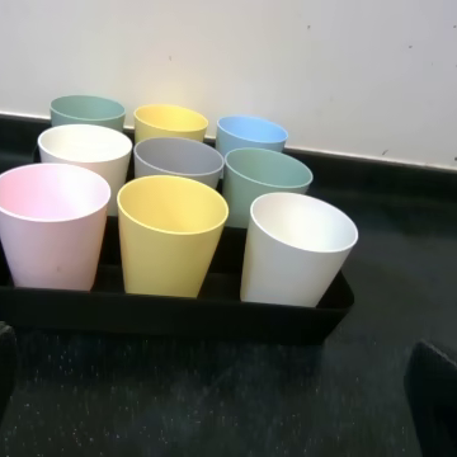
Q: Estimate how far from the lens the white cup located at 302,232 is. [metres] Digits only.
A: 0.30
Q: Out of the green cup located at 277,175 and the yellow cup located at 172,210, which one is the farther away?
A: green cup
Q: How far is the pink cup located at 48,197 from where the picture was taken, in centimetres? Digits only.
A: 29
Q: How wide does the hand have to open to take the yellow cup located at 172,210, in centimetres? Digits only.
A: 6
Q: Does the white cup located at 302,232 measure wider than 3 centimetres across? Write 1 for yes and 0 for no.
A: 1
